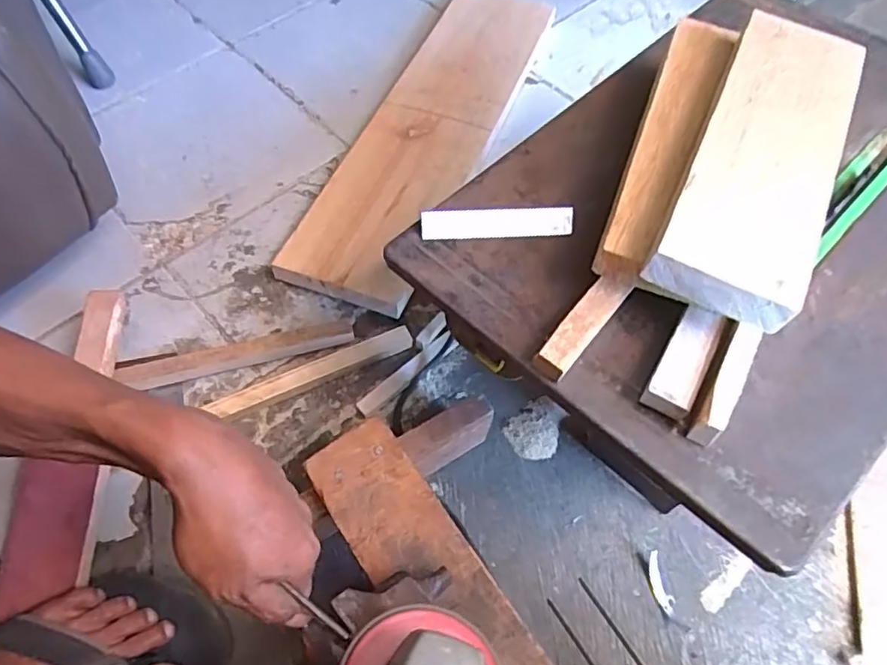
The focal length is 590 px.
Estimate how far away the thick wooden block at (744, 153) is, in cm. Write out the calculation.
Endpoints: (822, 31), (715, 313)
Physical size: about 20.4 cm
Size in the image = sqrt((822 - 715)^2 + (313 - 31)^2) = 302 px
Distance = focal length * physical size / size in the image = 590 * 20.4 / 302 = 39.9 cm
